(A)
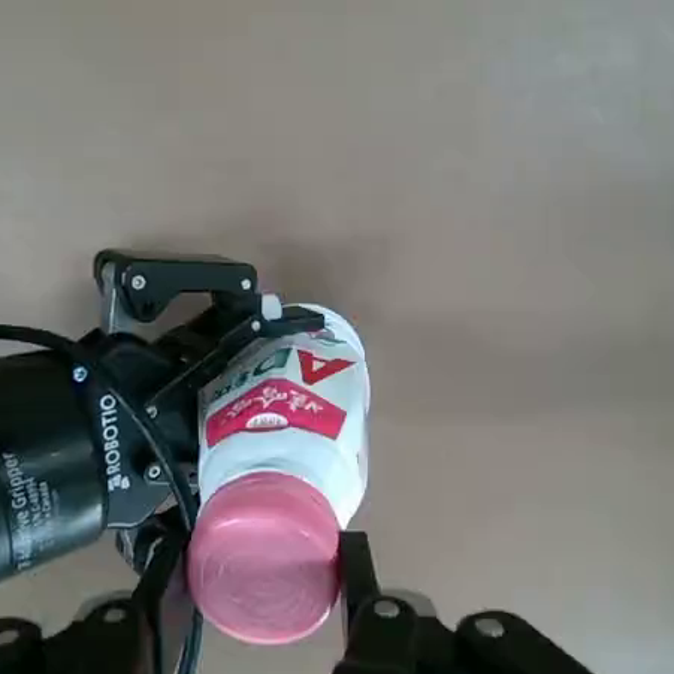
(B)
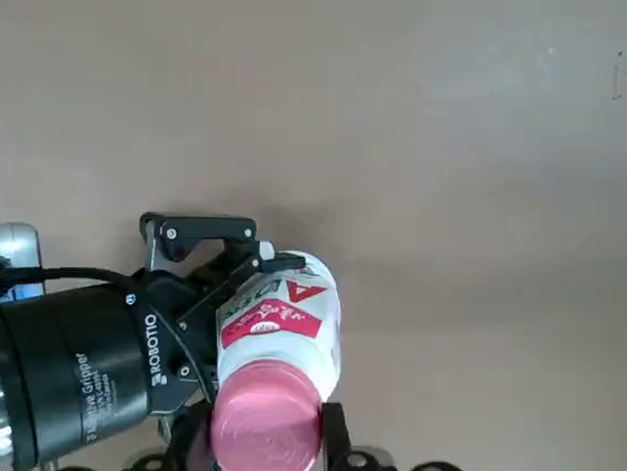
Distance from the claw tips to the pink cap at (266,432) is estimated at 14 mm.
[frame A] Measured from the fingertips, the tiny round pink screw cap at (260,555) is 14 mm away.
